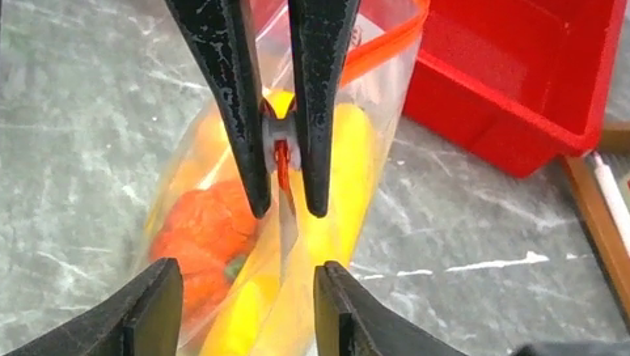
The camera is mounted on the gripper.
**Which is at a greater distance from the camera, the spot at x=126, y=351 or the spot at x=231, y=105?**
The spot at x=231, y=105

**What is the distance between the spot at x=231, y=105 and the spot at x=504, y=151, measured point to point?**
Around 16in

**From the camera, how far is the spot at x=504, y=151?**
Around 20in

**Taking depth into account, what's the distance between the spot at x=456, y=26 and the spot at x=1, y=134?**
Around 18in

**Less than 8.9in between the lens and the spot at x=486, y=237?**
No

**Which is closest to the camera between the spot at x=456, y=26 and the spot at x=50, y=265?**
The spot at x=50, y=265

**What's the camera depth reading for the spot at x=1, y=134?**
Around 16in

